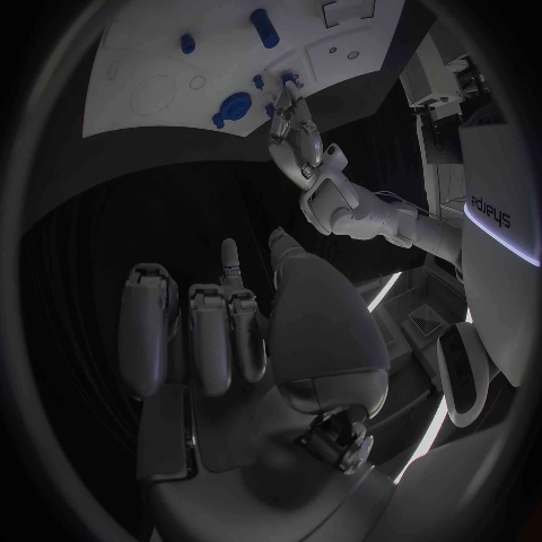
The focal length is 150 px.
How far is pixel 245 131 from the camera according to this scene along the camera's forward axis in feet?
1.120

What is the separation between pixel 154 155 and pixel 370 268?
149.5cm

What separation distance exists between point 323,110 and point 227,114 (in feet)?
1.131

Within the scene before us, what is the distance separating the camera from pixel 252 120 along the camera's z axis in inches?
11.89

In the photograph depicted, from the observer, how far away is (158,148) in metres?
0.218

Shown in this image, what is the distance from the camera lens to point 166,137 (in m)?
0.203

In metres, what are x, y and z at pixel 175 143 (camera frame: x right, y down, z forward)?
(-0.195, -0.213, 0.241)

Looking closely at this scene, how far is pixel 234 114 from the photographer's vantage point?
8.73 inches

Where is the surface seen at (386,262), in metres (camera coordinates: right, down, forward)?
(1.086, -0.058, 1.145)

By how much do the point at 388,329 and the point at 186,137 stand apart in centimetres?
279.3

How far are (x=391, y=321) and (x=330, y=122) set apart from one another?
253.4 cm

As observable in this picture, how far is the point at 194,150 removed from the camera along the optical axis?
0.313 meters

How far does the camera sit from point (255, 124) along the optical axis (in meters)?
0.330

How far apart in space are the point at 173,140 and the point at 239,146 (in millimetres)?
257

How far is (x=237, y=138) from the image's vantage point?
0.368m

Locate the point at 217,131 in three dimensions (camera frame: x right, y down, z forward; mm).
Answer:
(-119, -260, 286)

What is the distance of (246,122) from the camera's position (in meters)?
0.300
